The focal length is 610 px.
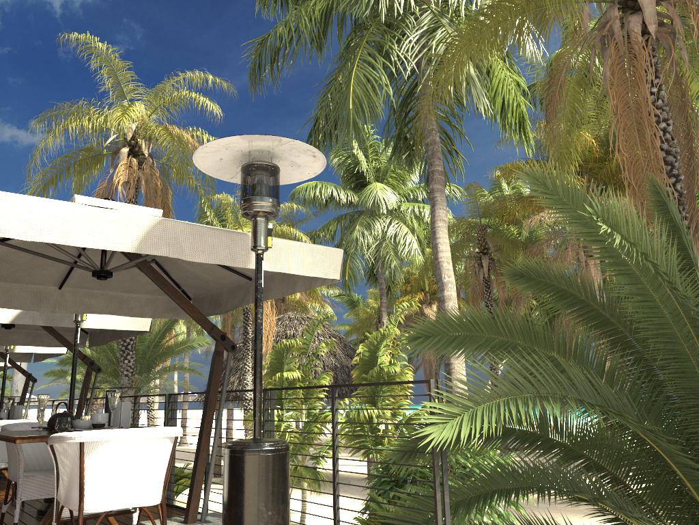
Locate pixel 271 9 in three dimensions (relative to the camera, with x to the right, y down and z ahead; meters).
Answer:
(-2.11, -6.49, 16.33)

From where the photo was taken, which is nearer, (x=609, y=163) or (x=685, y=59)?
(x=685, y=59)

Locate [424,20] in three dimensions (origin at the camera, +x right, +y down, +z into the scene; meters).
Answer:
(1.54, -4.73, 12.47)

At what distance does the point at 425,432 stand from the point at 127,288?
340 centimetres

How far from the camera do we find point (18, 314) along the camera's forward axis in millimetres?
5773

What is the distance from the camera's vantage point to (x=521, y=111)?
1326 cm

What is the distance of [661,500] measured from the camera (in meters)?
4.29

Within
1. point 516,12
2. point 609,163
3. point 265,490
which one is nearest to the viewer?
point 265,490

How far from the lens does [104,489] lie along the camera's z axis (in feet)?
9.58

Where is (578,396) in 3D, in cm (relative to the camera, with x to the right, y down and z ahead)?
(132, 83, 348)

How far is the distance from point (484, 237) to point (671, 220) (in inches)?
594

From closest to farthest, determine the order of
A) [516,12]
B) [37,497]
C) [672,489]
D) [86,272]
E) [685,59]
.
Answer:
[37,497], [672,489], [86,272], [685,59], [516,12]

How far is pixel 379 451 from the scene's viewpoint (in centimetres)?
1081

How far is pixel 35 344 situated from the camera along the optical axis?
7.97m

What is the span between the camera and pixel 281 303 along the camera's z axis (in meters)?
29.1

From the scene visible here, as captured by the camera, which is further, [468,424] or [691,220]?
[691,220]

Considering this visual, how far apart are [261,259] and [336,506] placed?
1618 mm

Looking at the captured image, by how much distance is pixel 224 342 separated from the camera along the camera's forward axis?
4.64 metres

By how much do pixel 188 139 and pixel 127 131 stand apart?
2231mm

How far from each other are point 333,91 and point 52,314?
8781 mm

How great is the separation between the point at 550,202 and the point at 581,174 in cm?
1459

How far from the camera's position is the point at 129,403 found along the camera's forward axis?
4001 mm

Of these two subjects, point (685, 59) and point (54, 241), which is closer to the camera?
point (54, 241)
